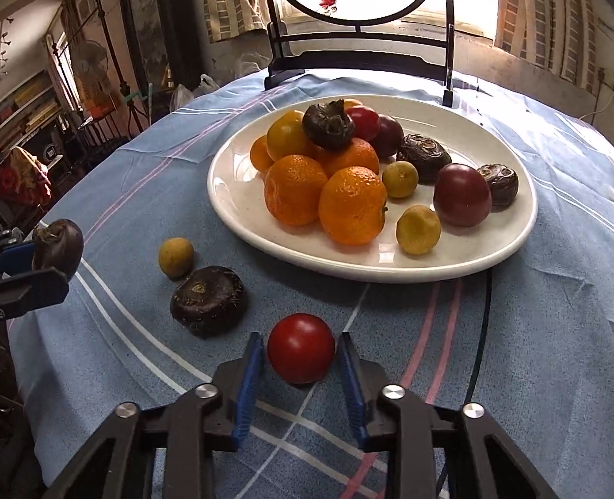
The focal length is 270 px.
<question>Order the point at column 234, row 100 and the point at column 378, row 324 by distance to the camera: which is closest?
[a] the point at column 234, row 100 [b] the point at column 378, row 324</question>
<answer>[b]</answer>
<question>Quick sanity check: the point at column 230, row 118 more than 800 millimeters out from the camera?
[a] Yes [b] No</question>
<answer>[b]</answer>
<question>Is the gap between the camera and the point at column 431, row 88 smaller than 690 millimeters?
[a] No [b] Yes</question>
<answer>[b]</answer>
